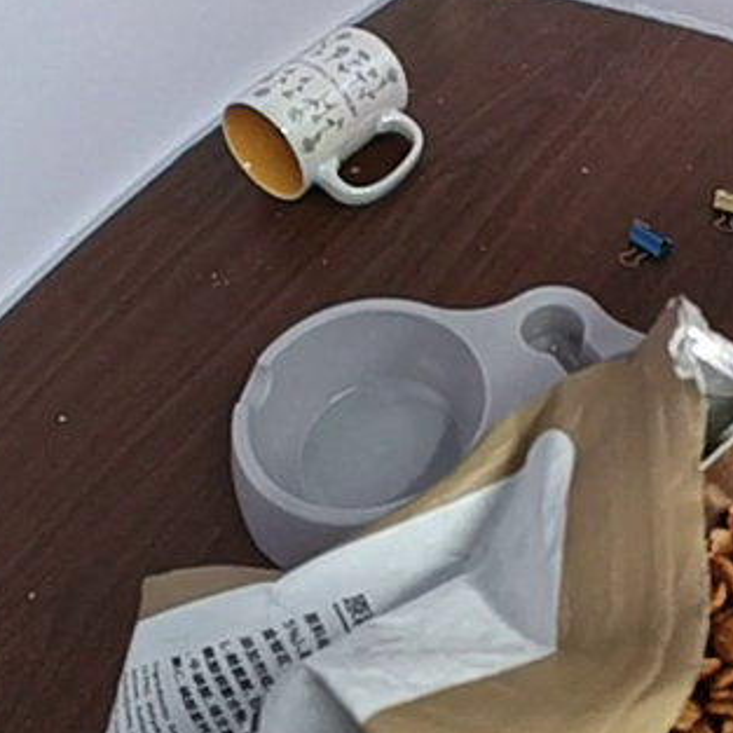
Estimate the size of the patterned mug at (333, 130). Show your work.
Actual size: about 13.5 cm
Edges: (256, 182), (406, 82)
Size in the image = sqrt((406 - 256)^2 + (182 - 82)^2) = 180 px
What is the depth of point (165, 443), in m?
0.446
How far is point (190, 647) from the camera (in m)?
0.147
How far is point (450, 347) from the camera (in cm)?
41.5
